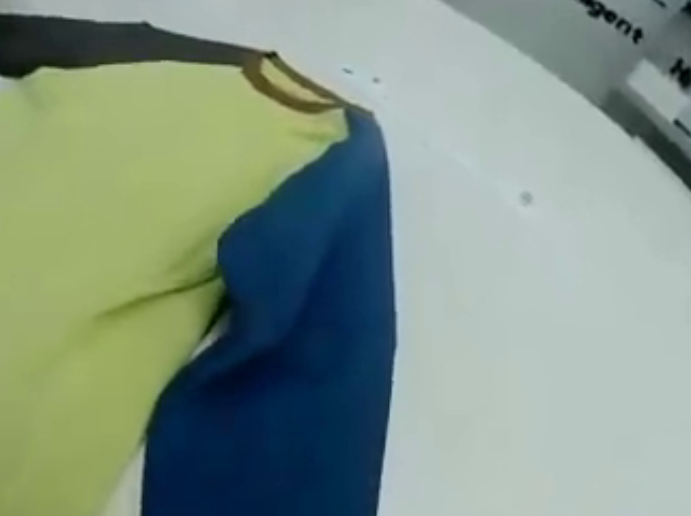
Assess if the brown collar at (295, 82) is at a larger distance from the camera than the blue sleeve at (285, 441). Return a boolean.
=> True
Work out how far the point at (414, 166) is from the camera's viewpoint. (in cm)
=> 37.8
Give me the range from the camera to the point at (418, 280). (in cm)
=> 29.2
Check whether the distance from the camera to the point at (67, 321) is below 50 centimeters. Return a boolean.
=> True
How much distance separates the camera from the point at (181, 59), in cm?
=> 37.4
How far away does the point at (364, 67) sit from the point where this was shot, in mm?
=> 481
